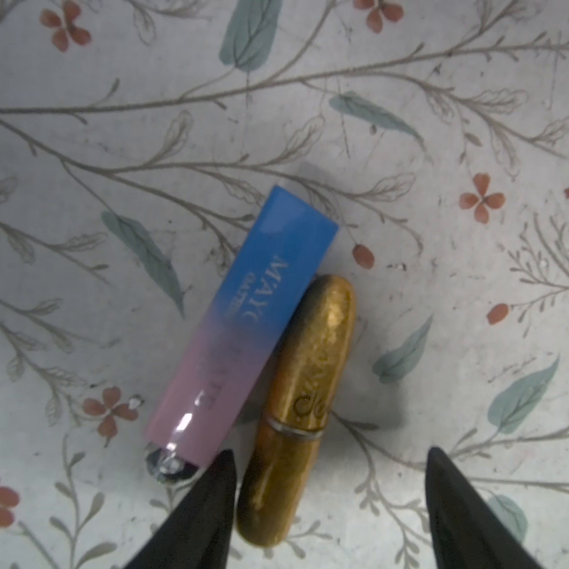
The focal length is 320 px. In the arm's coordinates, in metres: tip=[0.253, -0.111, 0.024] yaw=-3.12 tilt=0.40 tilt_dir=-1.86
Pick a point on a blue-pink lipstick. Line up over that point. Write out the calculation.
Blue-pink lipstick: pixel (247, 316)
Spot straight below the gripper: (323, 443)
Error right in the image ≈ -0.021 m
Error up in the image ≈ 0.043 m
Image right, in the arm's axes = (cos(yaw), sin(yaw)) = (cos(-3.12), sin(-3.12)) = (-1.000, -0.022)
Image up, in the arm's axes = (-sin(yaw), cos(yaw)) = (0.022, -1.000)
Move = error right × image right + error up × image up = -0.021 × (-1.000, -0.022) + 0.043 × (0.022, -1.000) = (0.022, -0.043) m
New position = tip + move = (0.253, -0.111) + (0.022, -0.043) = (0.275, -0.154) m
Distance to move = √(0.022² + (-0.043)²) = 0.048 m
Lined up already (within 0.02 m)? 0.048 ≥ 0.02, so no
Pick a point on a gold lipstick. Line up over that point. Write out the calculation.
Gold lipstick: pixel (299, 414)
Spot straight below the gripper: (323, 443)
Error right in the image ≈ -0.009 m
Error up in the image ≈ 0.018 m
Image right, in the arm's axes = (cos(yaw), sin(yaw)) = (cos(-3.12), sin(-3.12)) = (-1.000, -0.022)
Image up, in the arm's axes = (-sin(yaw), cos(yaw)) = (0.022, -1.000)
Move = error right × image right + error up × image up = -0.009 × (-1.000, -0.022) + 0.018 × (0.022, -1.000) = (0.009, -0.018) m
New position = tip + move = (0.253, -0.111) + (0.009, -0.018) = (0.262, -0.129) m
Distance to move = √(0.009² + (-0.018)²) = 0.02012 m
Lined up already (within 0.02 m)? 0.02012 ≥ 0.02, so no
